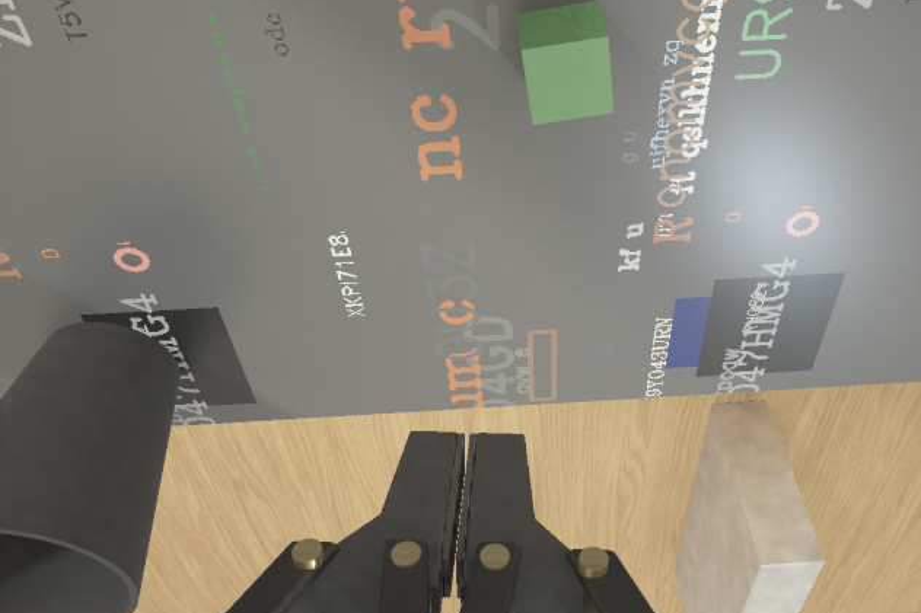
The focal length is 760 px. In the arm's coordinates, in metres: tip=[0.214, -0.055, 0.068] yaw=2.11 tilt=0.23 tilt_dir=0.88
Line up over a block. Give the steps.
Block: at (566, 63)
Going straight down, the gripper lands at: (466, 56)
Offset right in the picture ≈ 0.032 m
Offset up in the picture ≈ 0.011 m
Picture right, in the arm's axes = (cos(yaw), sin(yaw)) = (cos(2.11), sin(2.11)) = (-0.513, 0.858)
Picture up, in the arm's axes = (-sin(yaw), cos(yaw)) = (-0.858, -0.513)
Move = offset right × picture right + offset up × picture up = 0.032 × (-0.513, 0.858) + 0.011 × (-0.858, -0.513) = (-0.026, 0.022) m
Target = tip + move = (0.214, -0.055) + (-0.026, 0.022) = (0.188, -0.033) m
Length of the move = √((-0.026)² + 0.022²) = 0.034 m
Lined up before the move (within 0.02 m)? 0.034 ≥ 0.02, so no
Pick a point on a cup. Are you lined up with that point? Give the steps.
Cup: at (82, 478)
Going straight down, the gripper lands at: (466, 56)
Offset right in the picture ≈ -0.147 m
Offset up in the picture ≈ -0.127 m
Picture right, in the arm's axes = (cos(yaw), sin(yaw)) = (cos(2.11), sin(2.11)) = (-0.513, 0.858)
Picture up, in the arm's axes = (-sin(yaw), cos(yaw)) = (-0.858, -0.513)
Move = offset right × picture right + offset up × picture up = -0.147 × (-0.513, 0.858) + (-0.127) × (-0.858, -0.513) = (0.184, -0.061) m
Target = tip + move = (0.214, -0.055) + (0.184, -0.061) = (0.398, -0.116) m
Length of the move = √(0.184² + (-0.061)²) = 0.194 m
Lined up (within 0.02 m)? 0.194 ≥ 0.02, so no
